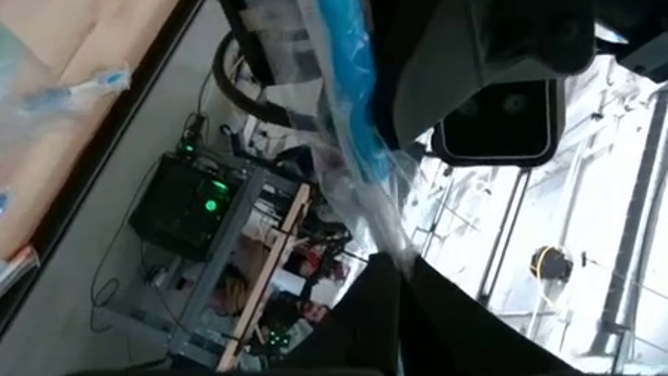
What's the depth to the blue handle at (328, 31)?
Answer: Approximately 0.089 m
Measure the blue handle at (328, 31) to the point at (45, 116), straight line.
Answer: Approximately 0.415 m
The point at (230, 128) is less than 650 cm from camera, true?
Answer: Yes
